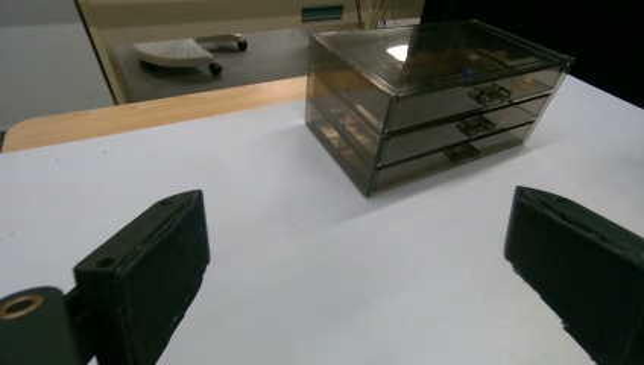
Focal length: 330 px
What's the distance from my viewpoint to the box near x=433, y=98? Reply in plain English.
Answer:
Depth: 25.9 centimeters.
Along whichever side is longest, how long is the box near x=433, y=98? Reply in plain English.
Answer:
Probably 27.0 centimeters.
